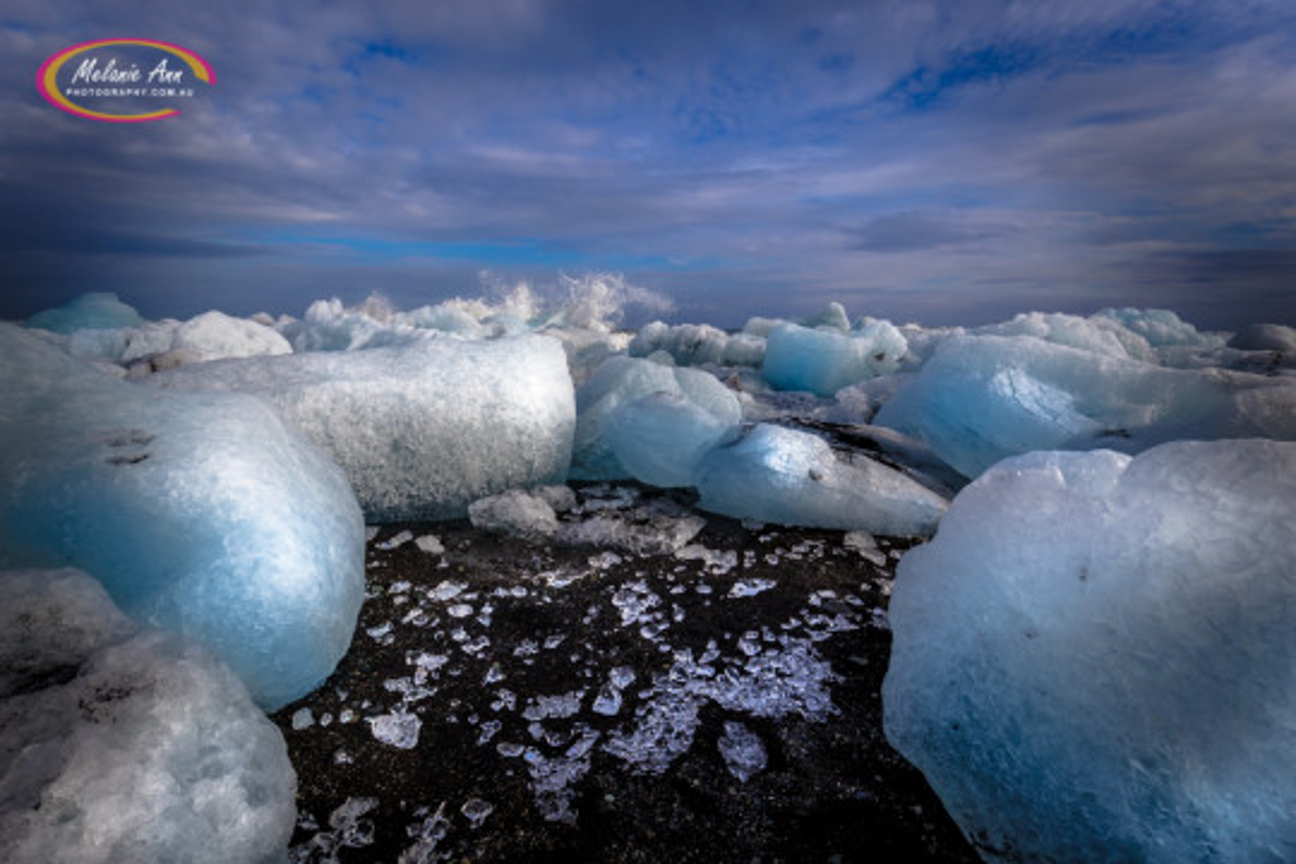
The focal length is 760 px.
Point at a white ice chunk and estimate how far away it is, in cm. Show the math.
Pixel: (418, 418)
Edges: (150, 380), (572, 428)
Size in the image = sqrt((572 - 150)**2 + (428 - 380)**2) = 425 px
Actual size ~ 110.0 cm
Distance = focal length * actual size / size in the image = 760 * 110.0 / 425 = 196.7 cm
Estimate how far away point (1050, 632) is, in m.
1.138
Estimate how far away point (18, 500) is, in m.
1.285
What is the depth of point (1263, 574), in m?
1.022
